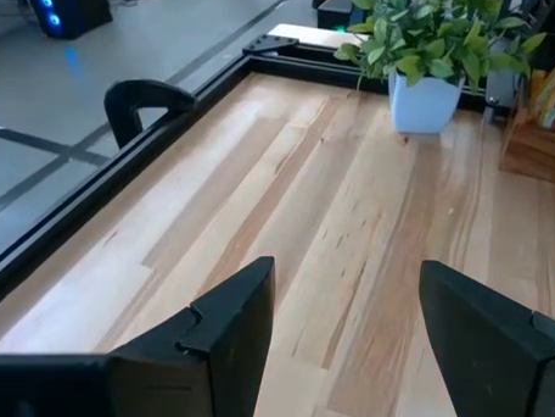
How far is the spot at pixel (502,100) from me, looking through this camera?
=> 409 mm.
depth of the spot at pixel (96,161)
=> Estimated at 1924 mm.
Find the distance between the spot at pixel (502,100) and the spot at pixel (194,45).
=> roughly 2829 mm
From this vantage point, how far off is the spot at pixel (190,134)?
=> Its depth is about 436 mm.
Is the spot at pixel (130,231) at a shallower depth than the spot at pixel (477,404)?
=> no
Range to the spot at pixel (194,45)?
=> 2901 mm, roughly.
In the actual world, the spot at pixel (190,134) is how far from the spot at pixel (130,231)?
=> About 142 mm.
